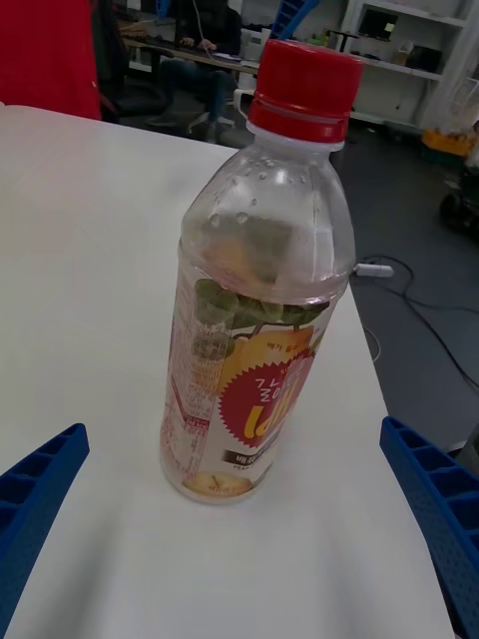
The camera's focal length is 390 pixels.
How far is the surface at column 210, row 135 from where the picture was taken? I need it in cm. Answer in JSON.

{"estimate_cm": 343.1}

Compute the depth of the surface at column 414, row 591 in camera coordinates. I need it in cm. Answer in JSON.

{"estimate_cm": 20.0}

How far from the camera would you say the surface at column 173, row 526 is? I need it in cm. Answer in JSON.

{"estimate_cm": 20.2}

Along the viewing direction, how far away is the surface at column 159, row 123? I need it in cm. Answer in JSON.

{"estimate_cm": 317.3}

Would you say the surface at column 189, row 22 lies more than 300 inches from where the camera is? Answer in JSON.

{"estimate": false}

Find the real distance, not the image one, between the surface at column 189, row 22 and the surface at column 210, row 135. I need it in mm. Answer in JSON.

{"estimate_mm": 808}

